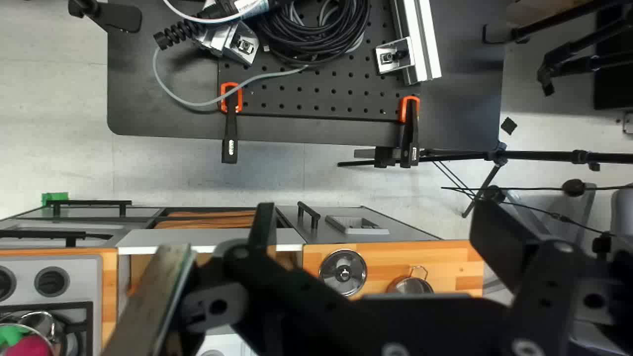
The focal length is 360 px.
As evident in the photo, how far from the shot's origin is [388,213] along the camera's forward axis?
1.26 m

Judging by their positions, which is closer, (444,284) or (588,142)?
(444,284)

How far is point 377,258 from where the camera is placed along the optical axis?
694 millimetres

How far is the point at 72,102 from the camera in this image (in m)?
1.02

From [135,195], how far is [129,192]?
0.02 metres

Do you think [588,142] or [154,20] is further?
[588,142]

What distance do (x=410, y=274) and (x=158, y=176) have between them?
78.2 centimetres

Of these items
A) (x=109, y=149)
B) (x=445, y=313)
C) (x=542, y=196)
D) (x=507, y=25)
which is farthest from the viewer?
(x=542, y=196)

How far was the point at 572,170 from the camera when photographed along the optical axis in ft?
4.78

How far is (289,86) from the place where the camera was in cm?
50.3

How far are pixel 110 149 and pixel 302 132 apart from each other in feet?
2.58

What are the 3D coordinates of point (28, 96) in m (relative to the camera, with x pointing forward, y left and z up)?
(0.999, 0.790, 0.227)

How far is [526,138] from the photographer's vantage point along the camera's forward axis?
4.598ft

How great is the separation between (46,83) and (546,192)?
1742 millimetres

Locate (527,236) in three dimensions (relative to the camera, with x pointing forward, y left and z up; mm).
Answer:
(126, -73, -20)

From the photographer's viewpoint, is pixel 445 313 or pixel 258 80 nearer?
pixel 445 313

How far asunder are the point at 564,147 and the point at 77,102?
1.71 meters

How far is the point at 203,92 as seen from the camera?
0.48 metres

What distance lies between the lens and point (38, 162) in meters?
1.01

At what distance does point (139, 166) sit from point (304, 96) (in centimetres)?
76.1

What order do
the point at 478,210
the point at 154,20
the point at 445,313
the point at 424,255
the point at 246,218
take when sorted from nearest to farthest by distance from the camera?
1. the point at 445,313
2. the point at 478,210
3. the point at 154,20
4. the point at 424,255
5. the point at 246,218

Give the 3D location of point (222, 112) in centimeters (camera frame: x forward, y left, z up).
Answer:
(49.1, 12.7, 8.9)

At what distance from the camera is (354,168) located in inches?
48.38
